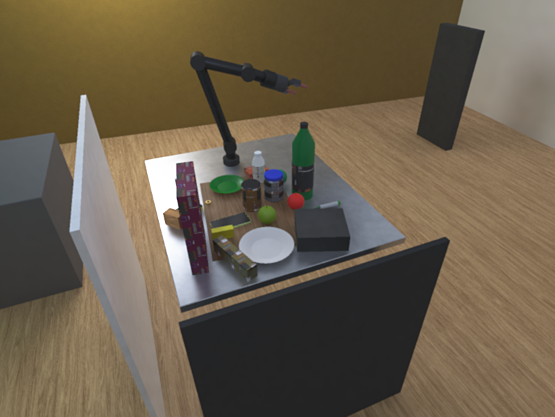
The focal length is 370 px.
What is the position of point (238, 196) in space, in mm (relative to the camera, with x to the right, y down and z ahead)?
(-159, -50, 1534)

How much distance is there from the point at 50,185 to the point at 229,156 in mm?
1047

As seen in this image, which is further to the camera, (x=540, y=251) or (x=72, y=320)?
(x=540, y=251)

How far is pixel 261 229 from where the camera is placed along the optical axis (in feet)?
4.33

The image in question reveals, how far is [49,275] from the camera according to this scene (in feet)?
6.66

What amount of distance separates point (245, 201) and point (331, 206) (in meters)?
0.34

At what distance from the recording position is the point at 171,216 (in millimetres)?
1341

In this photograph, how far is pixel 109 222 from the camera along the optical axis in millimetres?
1311

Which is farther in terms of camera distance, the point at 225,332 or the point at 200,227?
the point at 200,227

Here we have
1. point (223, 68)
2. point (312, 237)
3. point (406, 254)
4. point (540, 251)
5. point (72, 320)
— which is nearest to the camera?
point (406, 254)

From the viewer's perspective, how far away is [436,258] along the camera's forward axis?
1.14m

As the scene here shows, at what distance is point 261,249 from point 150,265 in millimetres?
1282

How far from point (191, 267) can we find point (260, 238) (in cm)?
26.7

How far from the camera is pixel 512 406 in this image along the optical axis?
1562 millimetres

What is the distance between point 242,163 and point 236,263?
0.72 meters

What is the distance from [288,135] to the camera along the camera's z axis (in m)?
2.02

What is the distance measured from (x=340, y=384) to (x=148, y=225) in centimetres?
177.7

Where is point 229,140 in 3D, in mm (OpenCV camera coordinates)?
(-215, -306, 1680)

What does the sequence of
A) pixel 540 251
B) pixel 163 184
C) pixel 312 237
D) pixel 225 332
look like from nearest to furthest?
pixel 225 332 < pixel 312 237 < pixel 163 184 < pixel 540 251

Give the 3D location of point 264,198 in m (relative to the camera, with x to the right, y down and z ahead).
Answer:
(-0.052, -0.041, 1.518)

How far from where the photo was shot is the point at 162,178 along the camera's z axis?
1660mm

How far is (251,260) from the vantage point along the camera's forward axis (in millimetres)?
1146

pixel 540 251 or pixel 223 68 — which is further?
pixel 540 251
